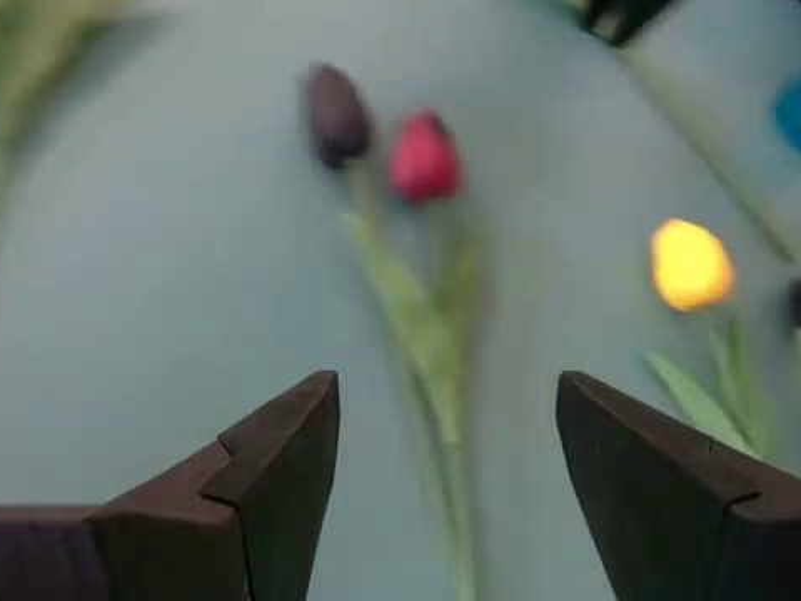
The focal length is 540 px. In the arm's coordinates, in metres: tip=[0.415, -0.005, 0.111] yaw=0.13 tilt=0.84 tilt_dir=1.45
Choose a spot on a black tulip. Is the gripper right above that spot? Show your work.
Black tulip: pixel (337, 112)
Going straight down, the gripper lands at: (352, 481)
Error right in the image ≈ -0.020 m
Error up in the image ≈ 0.155 m
Image right, in the arm's axes = (cos(yaw), sin(yaw)) = (cos(0.13), sin(0.13)) = (0.992, 0.130)
Image up, in the arm's axes = (-sin(yaw), cos(yaw)) = (-0.130, 0.992)
Move = error right × image right + error up × image up = -0.020 × (0.992, 0.130) + 0.155 × (-0.130, 0.992) = (-0.040, 0.151) m
New position = tip + move = (0.415, -0.005) + (-0.040, 0.151) = (0.375, 0.146) m
Distance to move = √((-0.040)² + 0.151²) = 0.156 m
Lined up (within 0.02 m)? 0.156 ≥ 0.02, so no
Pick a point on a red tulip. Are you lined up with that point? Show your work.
Red tulip: pixel (424, 159)
Going straight down, the gripper lands at: (352, 481)
Error right in the image ≈ 0.021 m
Error up in the image ≈ 0.137 m
Image right, in the arm's axes = (cos(yaw), sin(yaw)) = (cos(0.13), sin(0.13)) = (0.992, 0.130)
Image up, in the arm's axes = (-sin(yaw), cos(yaw)) = (-0.130, 0.992)
Move = error right × image right + error up × image up = 0.021 × (0.992, 0.130) + 0.137 × (-0.130, 0.992) = (0.003, 0.139) m
New position = tip + move = (0.415, -0.005) + (0.003, 0.139) = (0.418, 0.134) m
Distance to move = √(0.003² + 0.139²) = 0.139 m
Lined up (within 0.02 m)? 0.139 ≥ 0.02, so no
